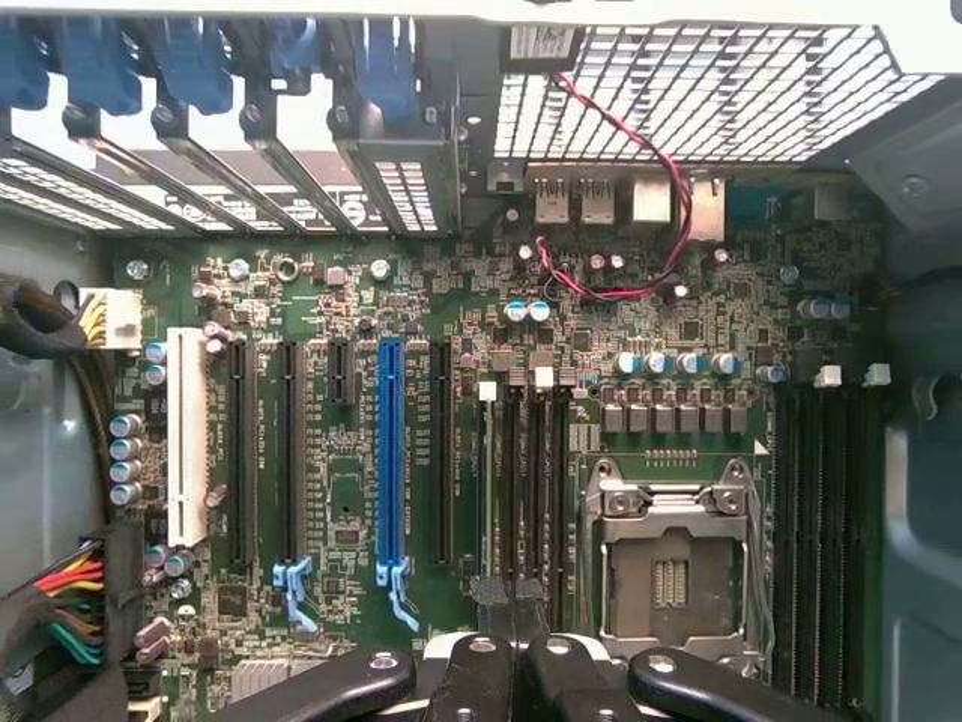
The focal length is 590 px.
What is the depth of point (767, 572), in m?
0.248
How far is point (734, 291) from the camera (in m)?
0.247
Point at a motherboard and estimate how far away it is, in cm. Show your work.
Position in the image: (382, 435)
Edge pixels: (113, 479), (776, 431)
Apparent span = √((776 - 113)² + (479 - 431)²) = 665 px
Physical span ≈ 27.2 cm
Depth = focal length × physical span / apparent span = 590 × 27.2 / 665 = 24.1 cm
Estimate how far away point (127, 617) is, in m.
0.232
